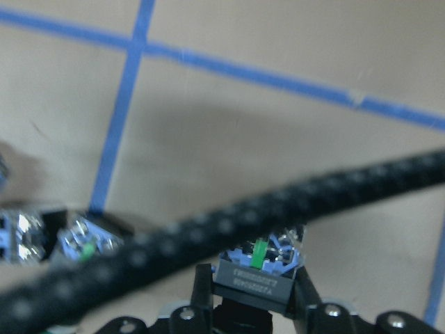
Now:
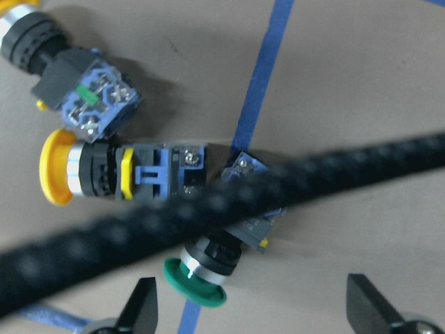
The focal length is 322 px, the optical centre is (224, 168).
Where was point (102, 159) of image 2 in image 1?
out of view
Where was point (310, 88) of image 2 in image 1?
[152, 155]
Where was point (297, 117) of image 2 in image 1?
[144, 180]
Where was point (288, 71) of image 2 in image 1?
[132, 142]
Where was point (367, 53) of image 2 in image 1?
[197, 124]
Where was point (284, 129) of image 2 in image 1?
[133, 191]
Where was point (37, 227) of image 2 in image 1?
out of view
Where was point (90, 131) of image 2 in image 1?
out of view
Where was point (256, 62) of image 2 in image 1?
[106, 137]
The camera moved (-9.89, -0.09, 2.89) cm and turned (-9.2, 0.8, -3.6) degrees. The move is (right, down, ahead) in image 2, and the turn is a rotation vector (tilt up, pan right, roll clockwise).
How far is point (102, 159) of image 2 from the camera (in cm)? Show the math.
Same point in image 1: out of view, so can't triangulate
Depth ~ 15.7 cm
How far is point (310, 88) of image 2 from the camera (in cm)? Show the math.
Same point in image 1: (152, 155)
Lens distortion: small
Without the rotation = (152, 155) rotated by (9.2, -0.8, 3.6) degrees = (148, 98)
Shift in x = 148 - 310 = -162 px
Pixels from centre = 148 - 224 = -76 px
Depth = (focal length * move right - pixels from centre * move ahead) / shift = (322 * (-9.89) - (-76) * 2.89) / (-162) = (-3184.58 - (-219.64)) / (-162) = -2964.94 / (-162) = 18.3 cm
